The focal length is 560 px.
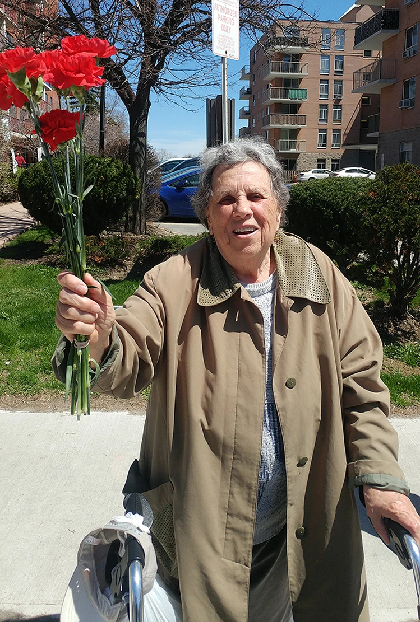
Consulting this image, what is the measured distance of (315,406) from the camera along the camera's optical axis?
181cm

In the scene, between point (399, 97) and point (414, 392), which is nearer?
point (414, 392)

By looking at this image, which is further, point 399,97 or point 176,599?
point 399,97

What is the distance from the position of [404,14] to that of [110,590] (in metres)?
39.8

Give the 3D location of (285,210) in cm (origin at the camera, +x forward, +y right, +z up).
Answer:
(213, 28, 38)

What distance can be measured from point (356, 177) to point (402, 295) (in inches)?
102

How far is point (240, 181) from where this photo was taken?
6.25 ft

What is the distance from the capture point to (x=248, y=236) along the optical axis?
189cm

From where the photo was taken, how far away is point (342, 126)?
193 ft

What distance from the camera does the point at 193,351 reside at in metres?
1.77

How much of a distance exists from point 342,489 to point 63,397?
3.12 m

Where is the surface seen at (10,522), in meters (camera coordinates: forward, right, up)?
(3.01, -1.07, -1.14)

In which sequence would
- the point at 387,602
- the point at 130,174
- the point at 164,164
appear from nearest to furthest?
the point at 387,602 → the point at 130,174 → the point at 164,164

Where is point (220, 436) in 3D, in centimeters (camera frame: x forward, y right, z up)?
(173, 3, -39)

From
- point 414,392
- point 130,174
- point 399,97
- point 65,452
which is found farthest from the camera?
point 399,97

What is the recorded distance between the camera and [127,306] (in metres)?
1.81

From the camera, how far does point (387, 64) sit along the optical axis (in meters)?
35.9

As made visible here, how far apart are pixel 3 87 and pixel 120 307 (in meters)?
0.77

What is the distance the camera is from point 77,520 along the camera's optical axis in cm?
304

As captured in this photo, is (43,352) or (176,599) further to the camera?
(43,352)

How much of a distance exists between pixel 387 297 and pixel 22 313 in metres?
4.37

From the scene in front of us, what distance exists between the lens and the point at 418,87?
32693 millimetres

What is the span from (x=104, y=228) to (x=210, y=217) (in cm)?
737
